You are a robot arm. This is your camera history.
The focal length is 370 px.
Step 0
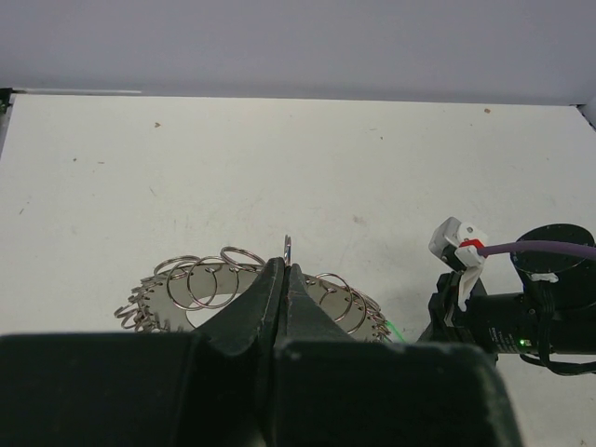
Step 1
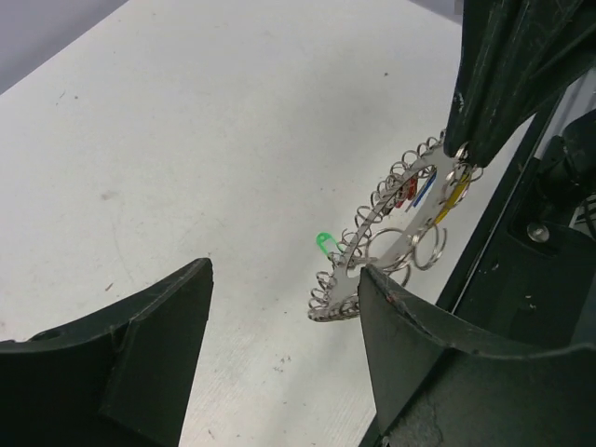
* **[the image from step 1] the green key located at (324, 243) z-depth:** 48.4 centimetres
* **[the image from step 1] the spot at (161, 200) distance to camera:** 49.9 centimetres
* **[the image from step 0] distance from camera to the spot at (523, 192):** 64.5 centimetres
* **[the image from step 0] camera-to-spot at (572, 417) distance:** 45.5 centimetres
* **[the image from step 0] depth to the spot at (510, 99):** 78.1 centimetres
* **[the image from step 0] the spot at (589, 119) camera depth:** 84.5 centimetres
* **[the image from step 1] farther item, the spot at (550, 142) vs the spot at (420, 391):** the spot at (550, 142)
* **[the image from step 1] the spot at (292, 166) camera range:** 52.9 centimetres
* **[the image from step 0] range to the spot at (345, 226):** 53.6 centimetres
